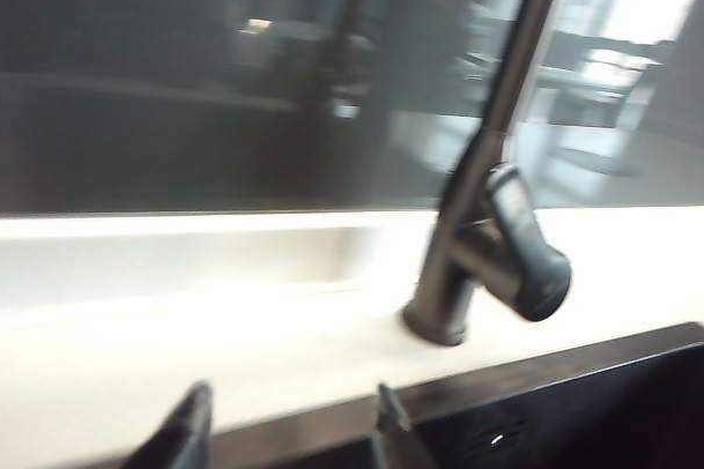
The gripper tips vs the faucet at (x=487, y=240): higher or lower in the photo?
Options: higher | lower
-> lower
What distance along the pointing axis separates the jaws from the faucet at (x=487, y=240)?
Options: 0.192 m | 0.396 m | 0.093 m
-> 0.192 m
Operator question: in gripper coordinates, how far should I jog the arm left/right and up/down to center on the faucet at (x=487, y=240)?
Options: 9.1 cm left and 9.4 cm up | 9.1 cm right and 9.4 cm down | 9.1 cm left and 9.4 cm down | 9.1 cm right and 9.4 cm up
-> 9.1 cm right and 9.4 cm down
